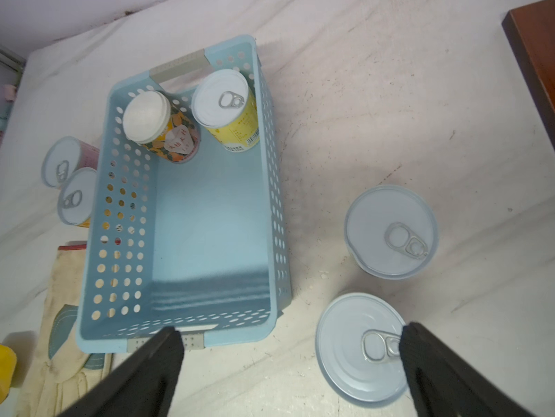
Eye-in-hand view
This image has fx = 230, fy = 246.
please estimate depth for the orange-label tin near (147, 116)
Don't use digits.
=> twenty-nine centimetres
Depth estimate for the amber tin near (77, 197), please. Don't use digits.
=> thirty-three centimetres
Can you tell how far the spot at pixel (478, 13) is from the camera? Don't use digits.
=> twenty-seven centimetres
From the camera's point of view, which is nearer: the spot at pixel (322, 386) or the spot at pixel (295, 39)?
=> the spot at pixel (322, 386)
